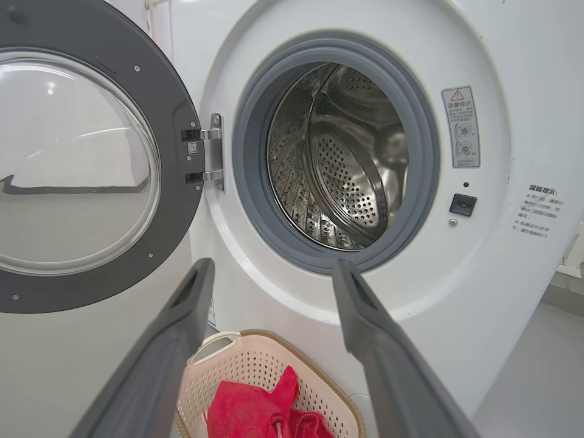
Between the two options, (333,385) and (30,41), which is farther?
(333,385)

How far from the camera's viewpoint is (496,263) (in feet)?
1.053

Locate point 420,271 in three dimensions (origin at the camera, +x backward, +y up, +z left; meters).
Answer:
(-0.388, -0.065, -0.157)

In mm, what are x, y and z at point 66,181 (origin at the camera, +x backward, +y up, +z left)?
(-369, 51, 306)

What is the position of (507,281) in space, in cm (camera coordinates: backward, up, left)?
(-32.0, -6.4, -21.6)

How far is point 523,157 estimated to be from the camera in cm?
28.3

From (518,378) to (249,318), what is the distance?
0.620m

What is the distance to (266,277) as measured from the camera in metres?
0.560

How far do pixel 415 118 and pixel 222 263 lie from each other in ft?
1.432

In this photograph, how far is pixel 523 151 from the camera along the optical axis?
28.1 centimetres

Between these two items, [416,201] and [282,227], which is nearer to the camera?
[416,201]

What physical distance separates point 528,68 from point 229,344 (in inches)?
22.17

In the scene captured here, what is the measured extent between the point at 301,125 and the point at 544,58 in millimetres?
519

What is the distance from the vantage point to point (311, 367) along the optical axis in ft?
1.646

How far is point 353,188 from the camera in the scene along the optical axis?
776 mm

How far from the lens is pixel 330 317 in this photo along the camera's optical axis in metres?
0.478

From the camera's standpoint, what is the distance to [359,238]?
770 millimetres

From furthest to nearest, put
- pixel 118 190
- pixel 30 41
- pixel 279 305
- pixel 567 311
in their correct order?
pixel 567 311 > pixel 279 305 > pixel 118 190 > pixel 30 41

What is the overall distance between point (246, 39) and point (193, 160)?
0.674 feet

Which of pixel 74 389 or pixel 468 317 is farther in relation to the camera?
pixel 74 389

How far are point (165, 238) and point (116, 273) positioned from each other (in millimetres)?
97

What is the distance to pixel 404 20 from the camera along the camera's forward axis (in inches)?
12.27

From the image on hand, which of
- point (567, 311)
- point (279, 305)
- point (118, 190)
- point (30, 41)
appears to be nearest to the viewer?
point (30, 41)
